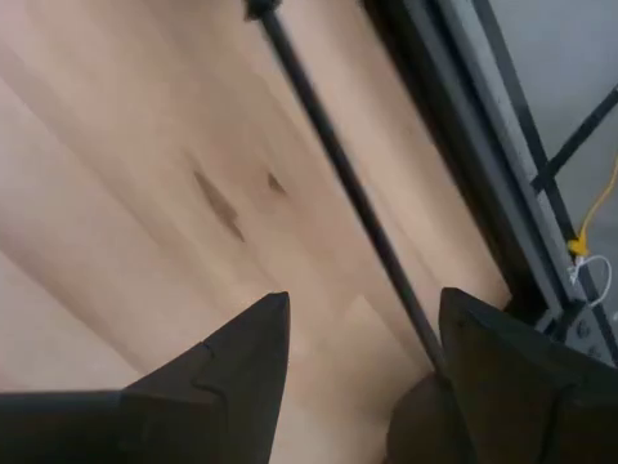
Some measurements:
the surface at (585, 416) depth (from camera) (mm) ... 54
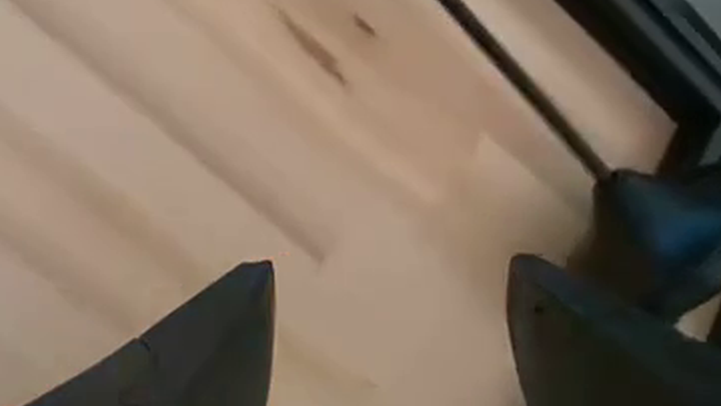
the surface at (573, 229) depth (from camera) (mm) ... 235
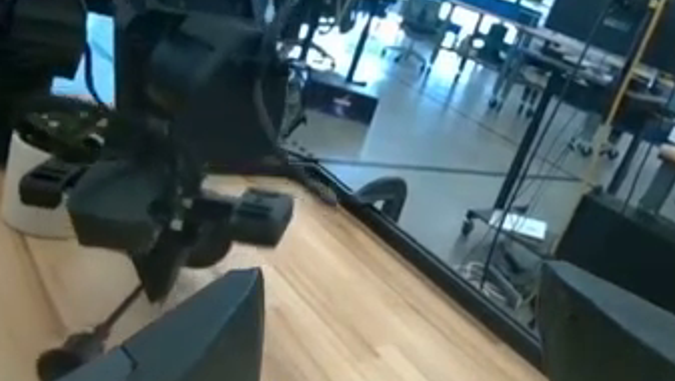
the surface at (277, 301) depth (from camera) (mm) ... 573
